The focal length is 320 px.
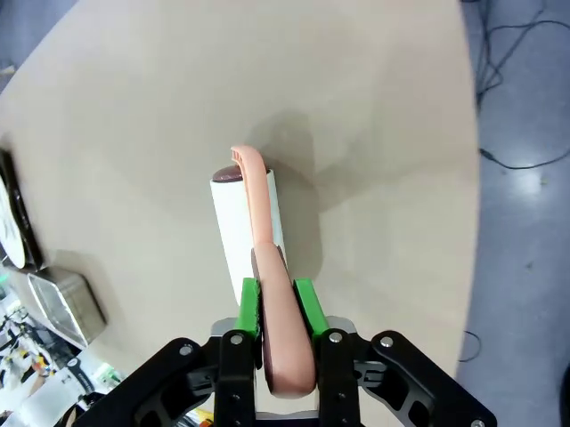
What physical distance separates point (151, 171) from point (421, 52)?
25.4 centimetres

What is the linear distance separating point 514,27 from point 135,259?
3.311 feet

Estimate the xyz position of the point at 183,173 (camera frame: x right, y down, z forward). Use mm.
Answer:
(-93, -40, 278)

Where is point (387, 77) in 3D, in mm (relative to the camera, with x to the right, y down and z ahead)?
(63, -88, 182)

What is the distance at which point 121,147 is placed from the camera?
0.987 feet

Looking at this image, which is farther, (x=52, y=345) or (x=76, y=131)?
(x=52, y=345)

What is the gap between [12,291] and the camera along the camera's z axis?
141.7 centimetres

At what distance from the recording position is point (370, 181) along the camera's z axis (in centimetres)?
21.2

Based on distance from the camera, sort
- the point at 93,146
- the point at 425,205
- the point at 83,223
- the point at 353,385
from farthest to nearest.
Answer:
the point at 83,223 > the point at 93,146 > the point at 425,205 > the point at 353,385

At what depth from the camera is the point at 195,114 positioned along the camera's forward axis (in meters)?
0.249

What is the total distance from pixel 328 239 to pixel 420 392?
0.159 meters

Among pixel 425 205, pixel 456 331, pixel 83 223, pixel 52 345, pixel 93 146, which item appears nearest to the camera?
pixel 425 205

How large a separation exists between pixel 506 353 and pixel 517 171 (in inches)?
27.18

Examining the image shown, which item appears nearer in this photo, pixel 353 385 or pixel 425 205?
pixel 353 385

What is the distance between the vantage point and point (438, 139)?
0.183 m

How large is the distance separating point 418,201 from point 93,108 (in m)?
0.337

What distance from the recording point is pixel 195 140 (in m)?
0.259

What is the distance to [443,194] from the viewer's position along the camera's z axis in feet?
0.636

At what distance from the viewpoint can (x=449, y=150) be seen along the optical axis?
18.2cm

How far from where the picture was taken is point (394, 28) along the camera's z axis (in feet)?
0.547

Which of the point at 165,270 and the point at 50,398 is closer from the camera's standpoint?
the point at 165,270

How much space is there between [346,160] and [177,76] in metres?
0.158

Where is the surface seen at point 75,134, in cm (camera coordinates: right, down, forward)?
(-26.3, -10.5, 33.2)
